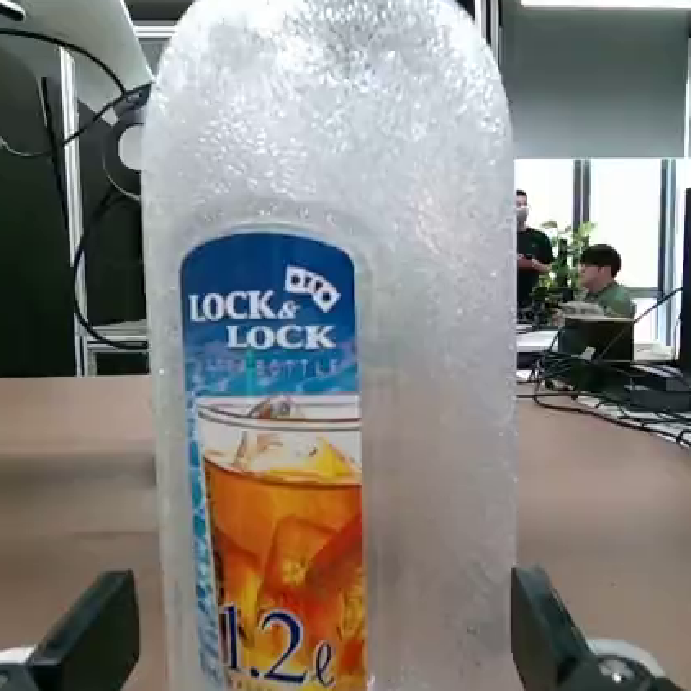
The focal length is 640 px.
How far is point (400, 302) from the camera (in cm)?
12.2
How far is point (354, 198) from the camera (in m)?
0.12
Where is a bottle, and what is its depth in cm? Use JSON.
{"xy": [331, 225], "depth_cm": 11.7}
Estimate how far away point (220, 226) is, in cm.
12.1
